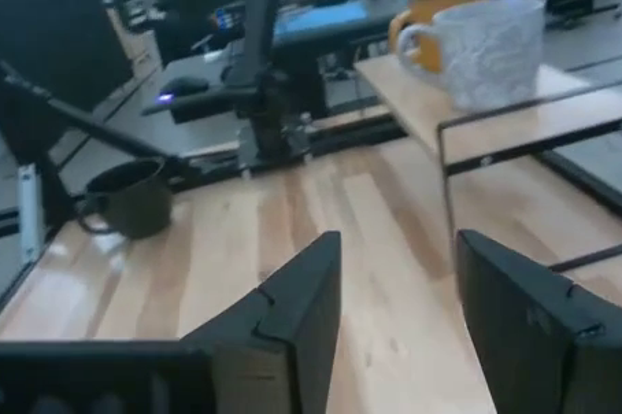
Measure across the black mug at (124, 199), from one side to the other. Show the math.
Real size ≈ 11.1 cm
Edges: (124, 163), (124, 236)
Apparent size = 236 − 163 = 73 px
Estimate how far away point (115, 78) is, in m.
4.00
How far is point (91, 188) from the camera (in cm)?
62.1
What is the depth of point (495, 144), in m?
0.37
